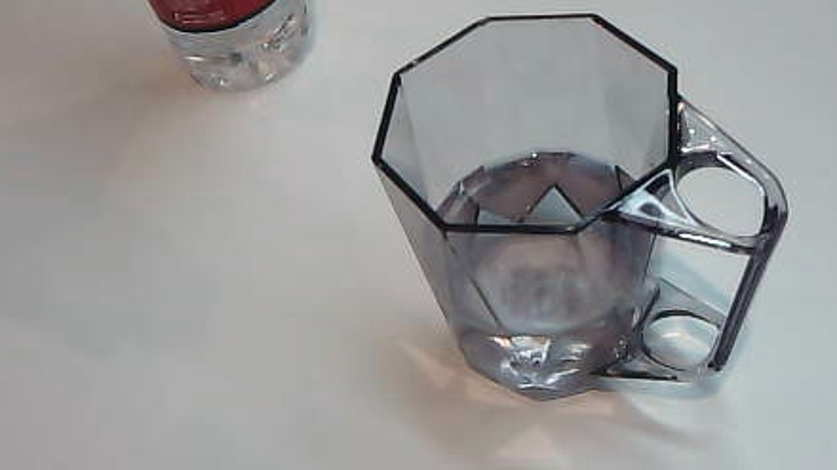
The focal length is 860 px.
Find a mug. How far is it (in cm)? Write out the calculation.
Position in the image: (541, 141)
Opposite edges: (495, 17), (676, 379)
Size in the image = √((676 - 495)² + (379 - 17)²) = 405 px
Real size ≈ 12.5 cm
Distance = focal length × real size / size in the image = 860 × 12.5 / 405 = 26.5 cm
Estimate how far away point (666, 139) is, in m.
0.210
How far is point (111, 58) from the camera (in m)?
0.425
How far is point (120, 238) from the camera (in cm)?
35.5
